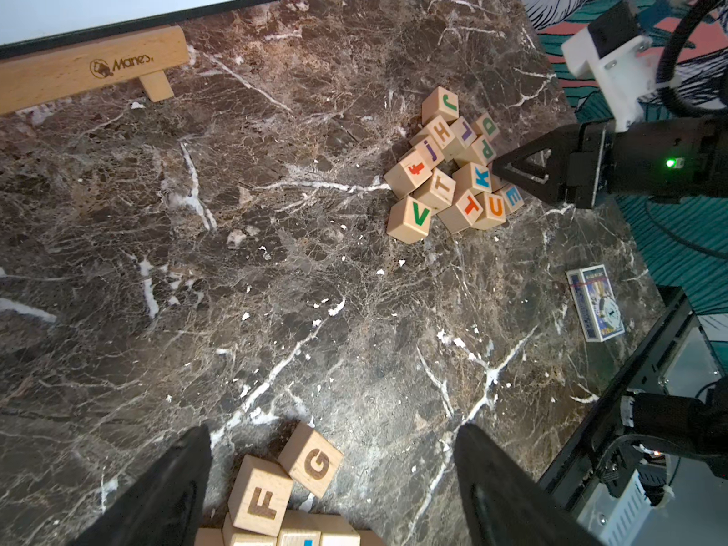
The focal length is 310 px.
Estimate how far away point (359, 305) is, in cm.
28.1
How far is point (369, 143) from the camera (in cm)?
32.7
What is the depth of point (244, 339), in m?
0.235
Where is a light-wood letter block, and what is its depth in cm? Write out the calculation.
Position in the image: (410, 217)
Opposite edges: (390, 211), (428, 230)
Size in the image = sqrt((428 - 390)**2 + (230 - 211)**2) = 42 px
Actual size ~ 4.0 cm
Distance = focal length * actual size / size in the image = 310 * 4.0 / 42 = 29.5 cm
